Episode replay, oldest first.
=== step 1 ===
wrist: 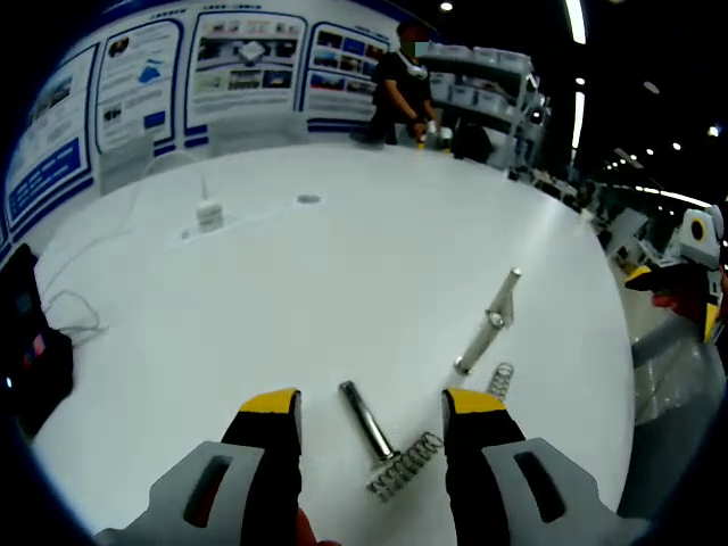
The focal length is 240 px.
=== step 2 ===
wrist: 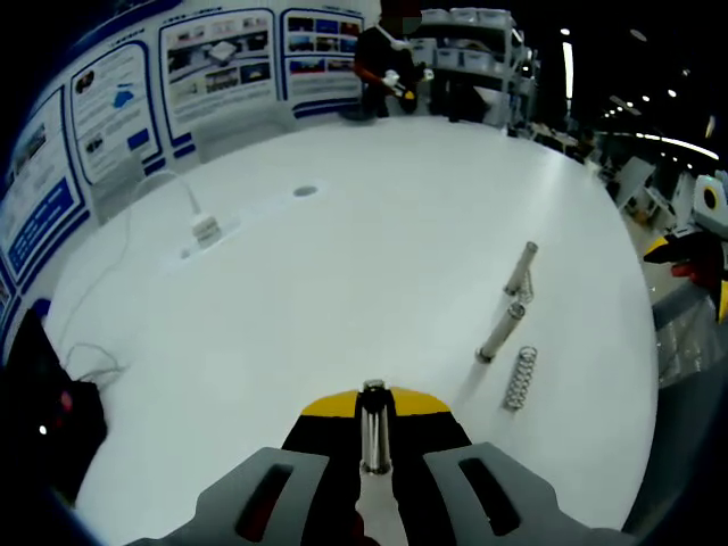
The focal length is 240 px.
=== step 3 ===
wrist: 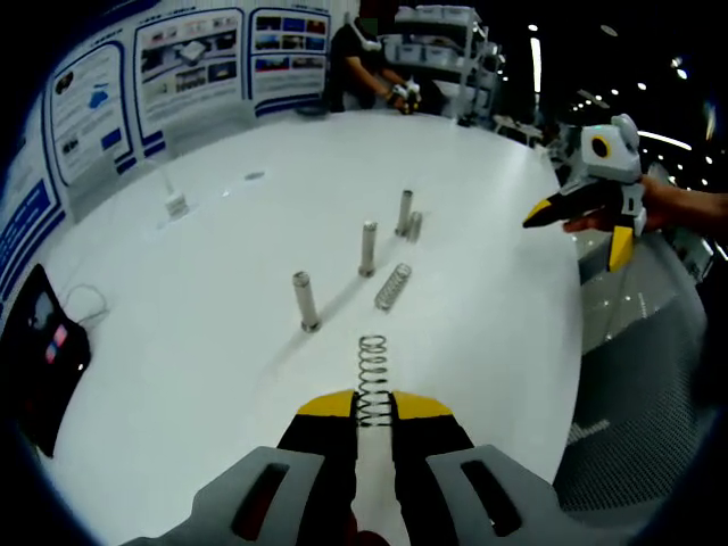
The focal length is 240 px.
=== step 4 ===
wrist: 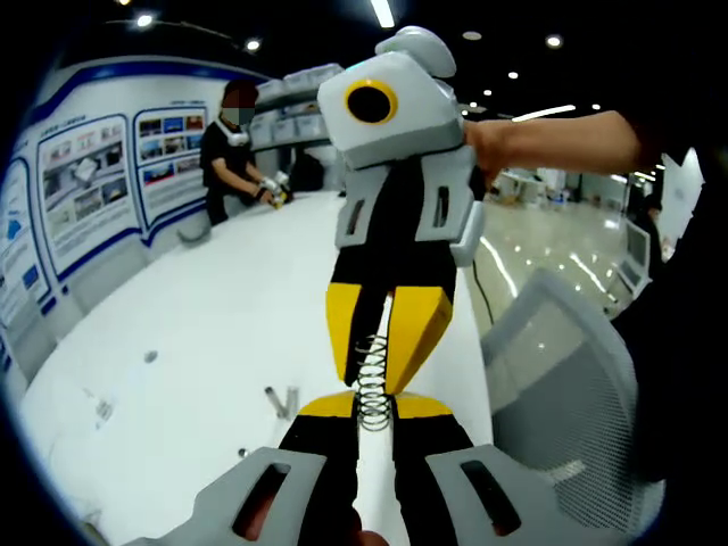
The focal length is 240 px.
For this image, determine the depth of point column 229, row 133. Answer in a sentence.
The estimated depth of point column 229, row 133 from the camera is 103.0 cm.
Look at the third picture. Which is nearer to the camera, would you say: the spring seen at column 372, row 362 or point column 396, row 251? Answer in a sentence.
Between the spring seen at column 372, row 362 and point column 396, row 251, the lens is nearest to the spring seen at column 372, row 362.
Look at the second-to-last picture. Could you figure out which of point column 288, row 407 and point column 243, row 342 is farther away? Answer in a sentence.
Between point column 288, row 407 and point column 243, row 342, the more distant from the lens is point column 243, row 342.
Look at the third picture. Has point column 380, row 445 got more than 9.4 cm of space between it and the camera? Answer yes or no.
yes
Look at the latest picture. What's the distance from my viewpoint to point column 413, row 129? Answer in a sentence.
The photo places point column 413, row 129 at a depth of 10.6 cm.
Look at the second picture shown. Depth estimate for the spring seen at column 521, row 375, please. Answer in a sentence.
As far as I can tell, the spring seen at column 521, row 375 is 14.5 cm from the camera.
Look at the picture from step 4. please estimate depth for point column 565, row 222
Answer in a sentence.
As far as I can tell, point column 565, row 222 is 394.8 cm from the camera.
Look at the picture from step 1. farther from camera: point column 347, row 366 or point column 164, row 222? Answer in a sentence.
Between point column 164, row 222 and point column 347, row 366, the one that lies farther from the camera is point column 164, row 222.
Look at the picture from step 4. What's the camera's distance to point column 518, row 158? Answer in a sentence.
Point column 518, row 158 has a depth from the camera of 17.0 cm.
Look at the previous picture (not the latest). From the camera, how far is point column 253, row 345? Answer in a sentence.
The distance between the camera and point column 253, row 345 comes out to 17.9 cm.
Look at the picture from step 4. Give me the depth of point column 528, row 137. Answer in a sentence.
The range from the camera to point column 528, row 137 is 15.3 cm.
